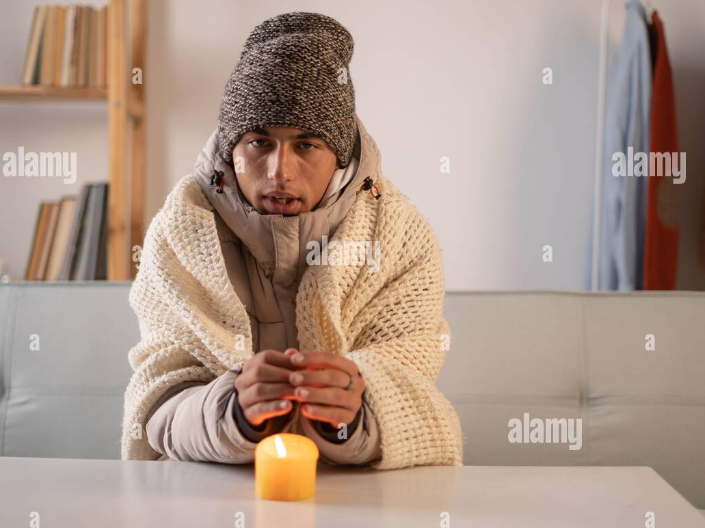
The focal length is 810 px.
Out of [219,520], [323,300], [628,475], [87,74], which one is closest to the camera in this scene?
[219,520]

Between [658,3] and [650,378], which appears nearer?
[650,378]

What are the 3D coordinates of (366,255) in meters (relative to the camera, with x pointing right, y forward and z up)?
(0.02, 1.15, 0.01)

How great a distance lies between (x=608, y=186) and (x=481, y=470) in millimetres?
1614

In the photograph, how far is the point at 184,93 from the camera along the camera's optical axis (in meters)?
2.64

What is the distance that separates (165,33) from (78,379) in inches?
56.5

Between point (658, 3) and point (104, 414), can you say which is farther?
point (658, 3)

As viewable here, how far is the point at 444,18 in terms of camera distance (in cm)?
262

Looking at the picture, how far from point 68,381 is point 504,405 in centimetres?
86

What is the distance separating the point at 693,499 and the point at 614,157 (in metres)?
1.13

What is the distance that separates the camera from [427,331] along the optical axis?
1.16 meters

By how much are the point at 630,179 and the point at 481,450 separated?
1097 millimetres

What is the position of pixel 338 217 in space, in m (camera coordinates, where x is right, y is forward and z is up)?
(-0.02, 1.17, 0.07)

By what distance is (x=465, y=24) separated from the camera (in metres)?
2.62

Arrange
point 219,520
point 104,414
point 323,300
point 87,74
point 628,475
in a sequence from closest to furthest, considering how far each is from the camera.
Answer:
point 219,520 < point 628,475 < point 323,300 < point 104,414 < point 87,74

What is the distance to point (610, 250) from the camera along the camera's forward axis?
2.37m

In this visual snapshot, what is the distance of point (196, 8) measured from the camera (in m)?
2.62

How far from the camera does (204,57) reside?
2625 millimetres

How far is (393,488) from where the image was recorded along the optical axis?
0.86 metres

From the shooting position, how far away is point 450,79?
2629 mm

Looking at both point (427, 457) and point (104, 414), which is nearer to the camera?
point (427, 457)

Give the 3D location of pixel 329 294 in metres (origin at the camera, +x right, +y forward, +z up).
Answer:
(-0.03, 1.11, -0.04)

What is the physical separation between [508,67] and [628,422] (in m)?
1.42
